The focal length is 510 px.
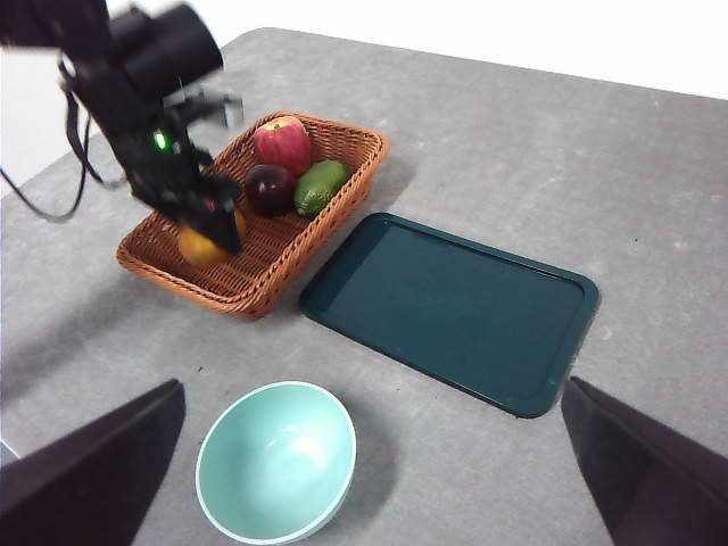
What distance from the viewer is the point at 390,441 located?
433mm

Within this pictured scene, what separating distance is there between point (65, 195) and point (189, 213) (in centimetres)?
38.1

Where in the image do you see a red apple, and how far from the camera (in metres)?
(286, 141), 0.615 metres

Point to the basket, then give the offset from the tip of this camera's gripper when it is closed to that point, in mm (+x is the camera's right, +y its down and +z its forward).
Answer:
(274, 279), offset (-95, -22, 367)

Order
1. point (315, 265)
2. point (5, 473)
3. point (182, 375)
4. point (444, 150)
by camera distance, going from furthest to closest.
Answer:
point (444, 150), point (315, 265), point (182, 375), point (5, 473)

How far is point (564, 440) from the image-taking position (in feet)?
1.348

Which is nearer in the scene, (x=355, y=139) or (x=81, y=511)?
(x=81, y=511)

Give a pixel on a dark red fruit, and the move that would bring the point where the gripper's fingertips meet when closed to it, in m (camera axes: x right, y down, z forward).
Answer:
[270,185], offset (-0.117, -0.126, 0.455)

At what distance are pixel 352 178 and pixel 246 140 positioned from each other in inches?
6.84

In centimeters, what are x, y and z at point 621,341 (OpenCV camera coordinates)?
(22.2, 6.3, 46.0)

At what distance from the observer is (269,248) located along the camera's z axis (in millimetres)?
588

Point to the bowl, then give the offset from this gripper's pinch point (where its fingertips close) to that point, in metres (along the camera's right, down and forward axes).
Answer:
(275, 461), offset (-0.081, 0.128, 0.302)

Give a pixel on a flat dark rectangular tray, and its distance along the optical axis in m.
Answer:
(449, 311), 0.504 m

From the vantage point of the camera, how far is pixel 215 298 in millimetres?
480

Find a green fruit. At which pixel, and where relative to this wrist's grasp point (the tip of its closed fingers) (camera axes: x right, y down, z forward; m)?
(321, 185), offset (-0.059, -0.125, 0.449)

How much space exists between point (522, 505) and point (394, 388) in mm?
139

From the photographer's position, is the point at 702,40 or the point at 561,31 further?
the point at 561,31

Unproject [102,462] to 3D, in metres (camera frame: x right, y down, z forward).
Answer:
(-0.048, 0.034, 0.092)

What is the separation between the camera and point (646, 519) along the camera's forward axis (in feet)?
0.298

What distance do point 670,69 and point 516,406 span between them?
0.524 m

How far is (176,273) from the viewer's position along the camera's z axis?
579 mm

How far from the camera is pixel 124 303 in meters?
0.579

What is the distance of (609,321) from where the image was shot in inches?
18.70
